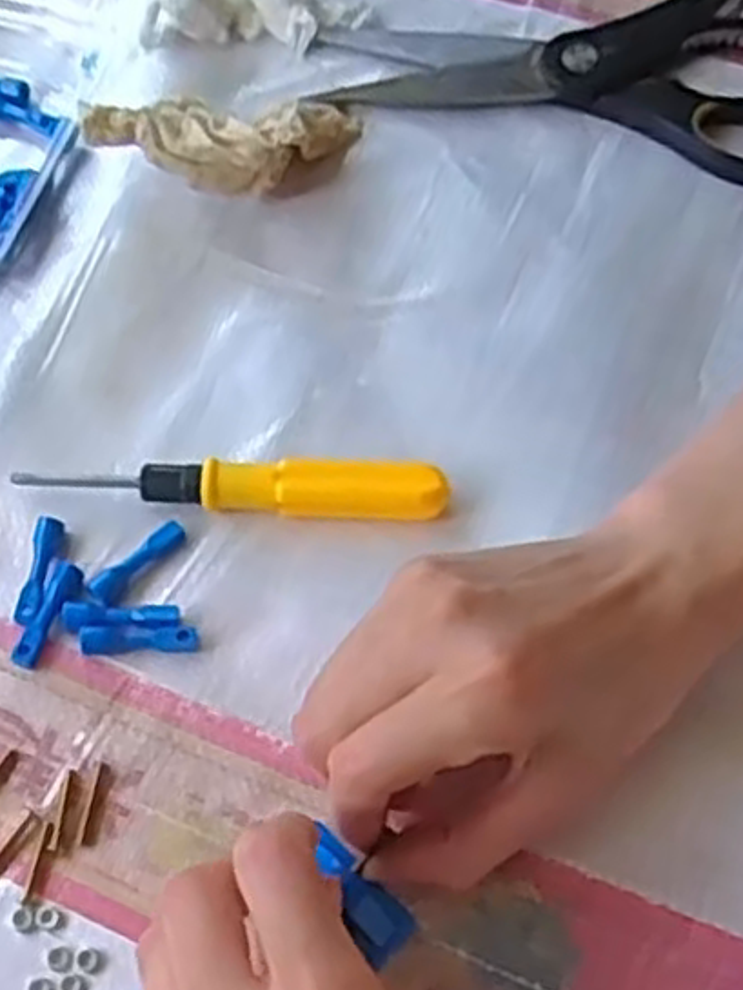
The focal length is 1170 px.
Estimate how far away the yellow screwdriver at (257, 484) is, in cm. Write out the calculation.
Edges: (11, 482), (451, 493)
Physical size across the view: about 14.8 cm
Size in the image = sqrt((451 - 11)^2 + (493 - 482)^2) = 440 px
Distance from the camera = focal length * physical size / size in the image = 1170 * 14.8 / 440 = 39.4 cm
